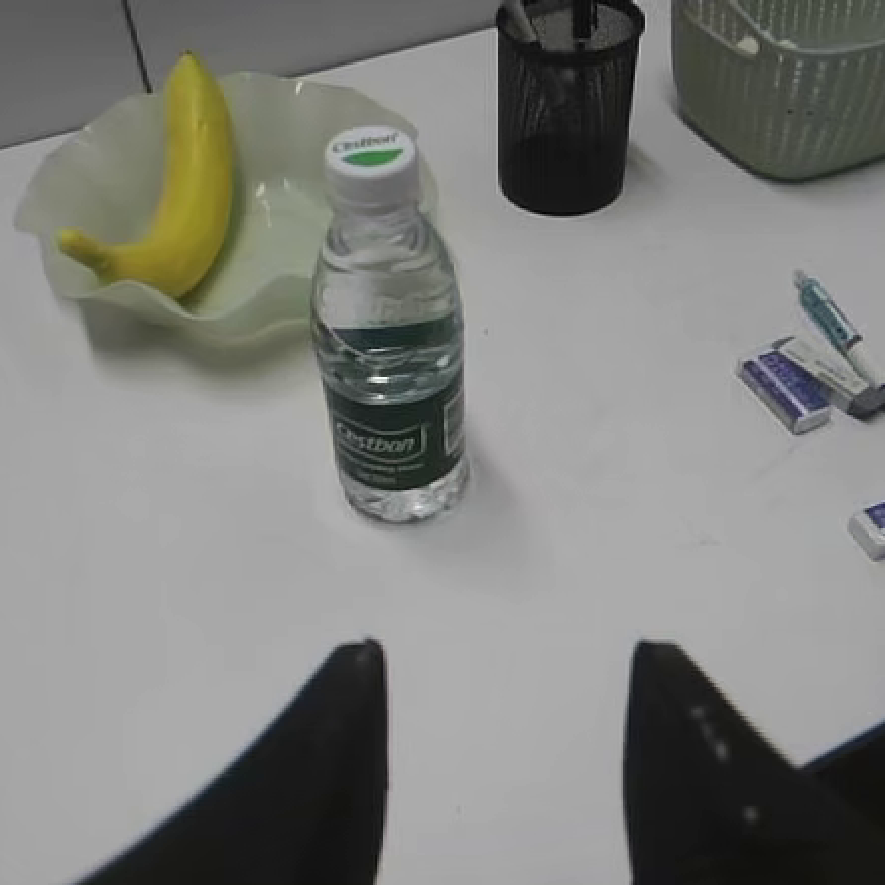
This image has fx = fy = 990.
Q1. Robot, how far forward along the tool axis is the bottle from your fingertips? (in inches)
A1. 9.8 inches.

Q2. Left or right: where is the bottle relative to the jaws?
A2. Left.

